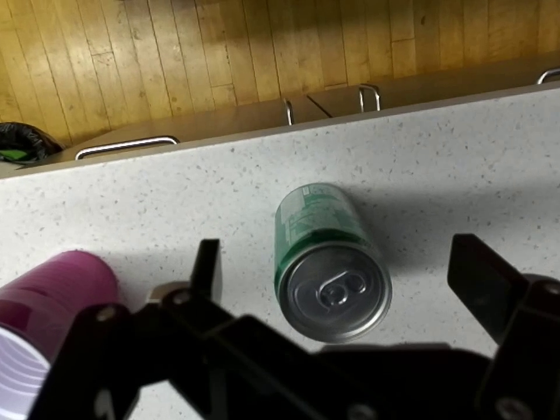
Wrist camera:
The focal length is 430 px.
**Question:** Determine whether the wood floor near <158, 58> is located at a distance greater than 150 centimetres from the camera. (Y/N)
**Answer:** N

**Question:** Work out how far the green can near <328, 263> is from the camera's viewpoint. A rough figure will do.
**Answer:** Maybe 20 centimetres.

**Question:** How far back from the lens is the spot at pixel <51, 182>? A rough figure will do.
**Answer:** The camera is 29 centimetres from the spot at pixel <51, 182>.

